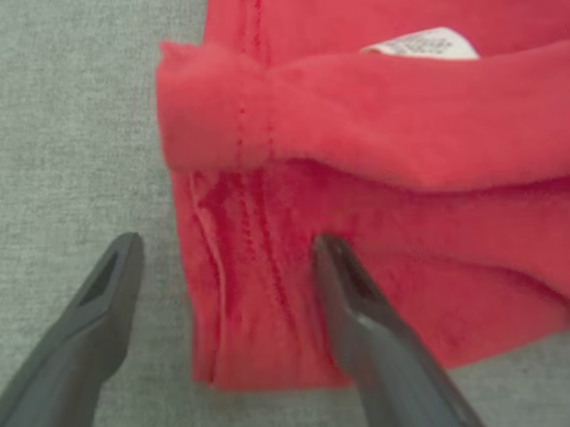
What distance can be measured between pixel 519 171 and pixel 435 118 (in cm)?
2.1

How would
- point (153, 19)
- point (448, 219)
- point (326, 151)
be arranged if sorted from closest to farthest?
1. point (326, 151)
2. point (448, 219)
3. point (153, 19)

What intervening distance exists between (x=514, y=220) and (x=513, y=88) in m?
0.030

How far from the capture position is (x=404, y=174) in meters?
0.090

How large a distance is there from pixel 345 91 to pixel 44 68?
9.3 centimetres

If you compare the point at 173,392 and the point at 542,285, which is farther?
the point at 542,285

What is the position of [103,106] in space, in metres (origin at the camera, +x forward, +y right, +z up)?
(0.118, -0.052, 0.031)

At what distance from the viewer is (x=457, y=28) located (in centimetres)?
13.9

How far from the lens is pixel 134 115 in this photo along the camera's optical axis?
0.385ft

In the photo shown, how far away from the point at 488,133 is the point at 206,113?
6.0 centimetres

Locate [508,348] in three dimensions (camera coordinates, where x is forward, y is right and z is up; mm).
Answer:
(104, 51, -31)

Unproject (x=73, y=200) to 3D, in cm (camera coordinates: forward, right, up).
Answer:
(10.4, -5.5, 0.4)

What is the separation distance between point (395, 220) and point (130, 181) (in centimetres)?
6.8

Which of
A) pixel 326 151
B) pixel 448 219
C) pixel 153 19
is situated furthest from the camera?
pixel 153 19

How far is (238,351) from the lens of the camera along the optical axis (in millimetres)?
93

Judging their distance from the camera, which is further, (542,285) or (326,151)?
(542,285)

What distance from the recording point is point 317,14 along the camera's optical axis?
13.8 cm

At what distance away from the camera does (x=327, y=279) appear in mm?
95

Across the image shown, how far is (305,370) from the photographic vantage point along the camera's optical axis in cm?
9.5

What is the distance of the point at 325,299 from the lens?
0.096m

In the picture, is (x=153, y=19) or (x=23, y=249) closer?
(x=23, y=249)

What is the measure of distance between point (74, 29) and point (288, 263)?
0.103 metres

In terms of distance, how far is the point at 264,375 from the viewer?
0.304 ft
